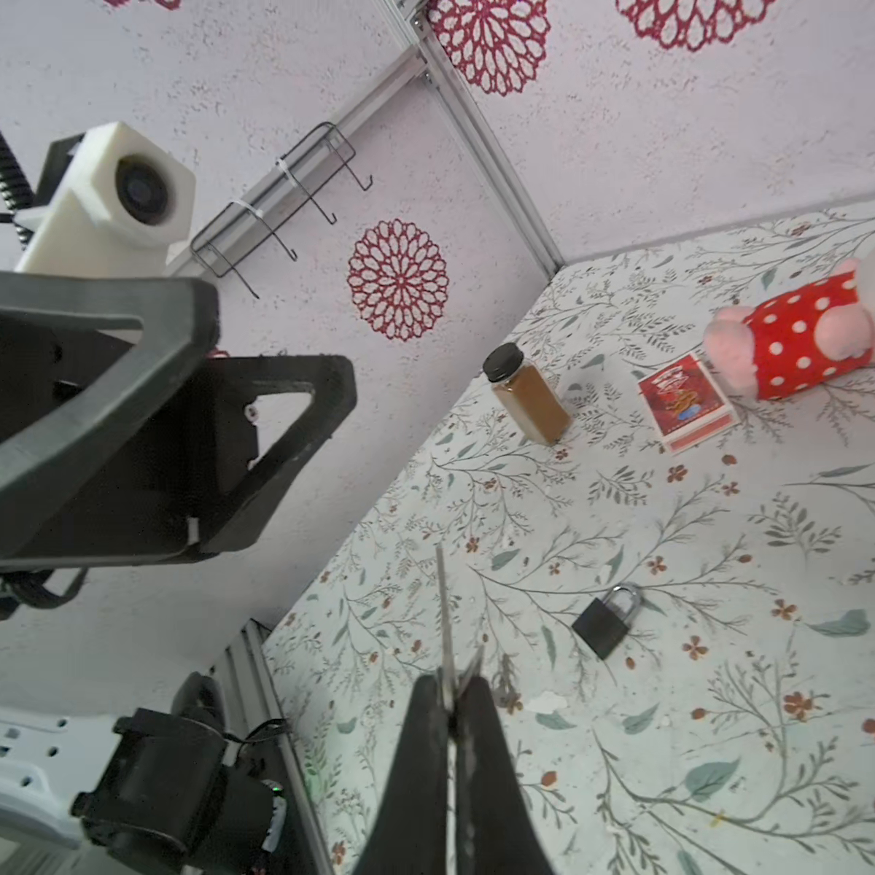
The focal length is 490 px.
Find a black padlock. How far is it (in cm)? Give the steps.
Pixel: (605, 620)
Edge pixels: (586, 644), (638, 586)
Size in the image = sqrt((638 - 586)^2 + (644 - 586)^2) = 78 px
Actual size ≈ 5.3 cm
Distance = focal length * actual size / size in the image = 490 * 5.3 / 78 = 33.3 cm
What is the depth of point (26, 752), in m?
0.334
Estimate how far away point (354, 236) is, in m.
0.716
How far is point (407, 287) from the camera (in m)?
0.769
